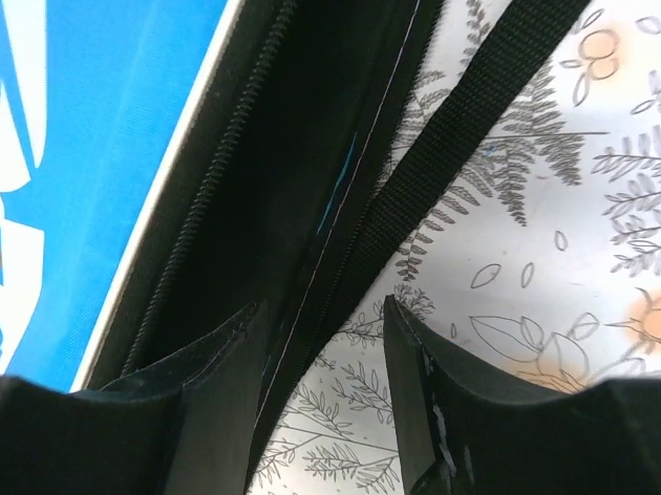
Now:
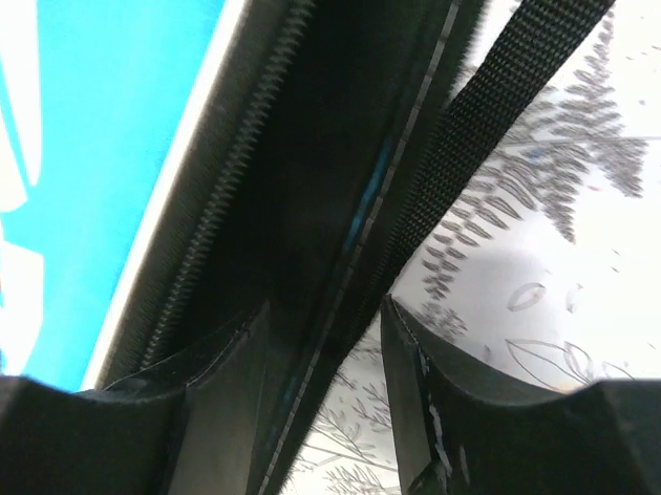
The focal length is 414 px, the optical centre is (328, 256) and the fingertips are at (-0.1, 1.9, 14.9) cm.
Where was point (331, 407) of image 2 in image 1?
[311, 388]
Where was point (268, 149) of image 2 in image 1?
[250, 141]
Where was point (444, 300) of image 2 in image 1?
[414, 281]
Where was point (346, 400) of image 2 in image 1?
[326, 380]
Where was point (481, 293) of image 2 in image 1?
[446, 274]
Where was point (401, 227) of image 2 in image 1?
[376, 215]
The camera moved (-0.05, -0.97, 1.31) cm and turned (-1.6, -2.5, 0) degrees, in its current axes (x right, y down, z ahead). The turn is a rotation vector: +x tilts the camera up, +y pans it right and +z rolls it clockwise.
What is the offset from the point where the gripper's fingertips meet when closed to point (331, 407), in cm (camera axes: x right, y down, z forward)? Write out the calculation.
Match in image 1: (311, 388)
Lens distortion: small
With the camera's turn undone = (311, 388) rotated by (1.6, 2.5, 0) degrees = (329, 375)
Shift in y = 375 - 407 = -32 px
Pixels from centre = 375 - 256 = 119 px
Depth = (focal length * move down - pixels from centre * move ahead) / shift = (414 * (-0.97) - 119 * 1.31) / (-32) = (-401.58 - 155.89) / (-32) = -557.47 / (-32) = 17.4 cm
Right of the camera = (x - centre x) * depth / focal length = (331 - 328) * 17.4 / 414 = 0.1 cm
Down from the camera = (y - centre y) * depth / focal length = (407 - 256) * 17.4 / 414 = 6.3 cm
Offset = (right, down, depth) - fingertips = (0.1, 6.3, 17.4) - (-0.1, 1.9, 14.9) = (0.2, 4.4, 2.5) cm
Between the fingers? no
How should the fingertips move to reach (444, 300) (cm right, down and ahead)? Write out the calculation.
Match in image 1: (414, 281)
Lens distortion: small
With the camera's turn undone = (414, 281) rotated by (1.6, 2.5, 0) degrees = (433, 270)
Shift in y = 270 - 300 = -30 px
Pixels from centre = 270 - 256 = 14 px
Depth = (focal length * move down - pixels from centre * move ahead) / shift = (414 * (-0.97) - 14 * 1.31) / (-30) = (-401.58 - 18.34) / (-30) = -419.92 / (-30) = 14.0 cm
Right of the camera = (x - centre x) * depth / focal length = (444 - 328) * 14.0 / 414 = 3.9 cm
Down from the camera = (y - centre y) * depth / focal length = (300 - 256) * 14.0 / 414 = 1.5 cm
Offset = (right, down, depth) - fingertips = (3.9, 1.5, 14.0) - (-0.1, 1.9, 14.9) = (4.0, -0.4, -0.9) cm
Between the fingers? maybe
